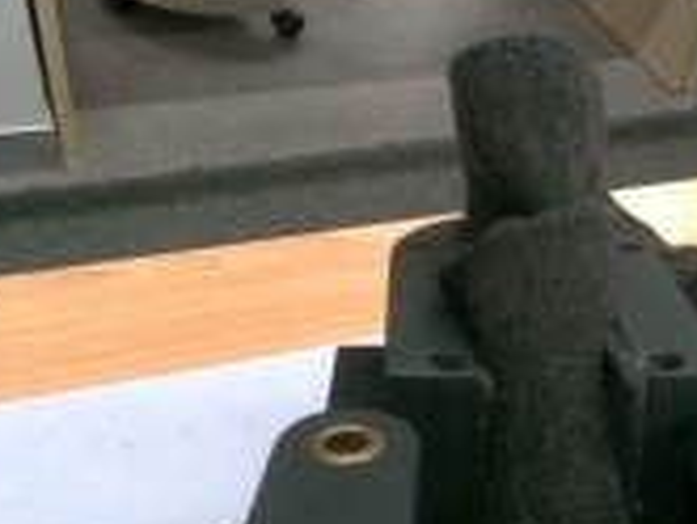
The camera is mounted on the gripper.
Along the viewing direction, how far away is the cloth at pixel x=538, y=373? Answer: roughly 8.5 cm
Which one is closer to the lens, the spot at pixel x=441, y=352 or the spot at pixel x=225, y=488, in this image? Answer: the spot at pixel x=441, y=352
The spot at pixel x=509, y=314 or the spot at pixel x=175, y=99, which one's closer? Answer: the spot at pixel x=509, y=314
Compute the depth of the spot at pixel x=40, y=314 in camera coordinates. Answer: roughly 43.4 cm
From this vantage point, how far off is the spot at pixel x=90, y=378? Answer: roughly 40.8 cm
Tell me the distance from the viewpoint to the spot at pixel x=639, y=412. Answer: roughly 7.8 cm
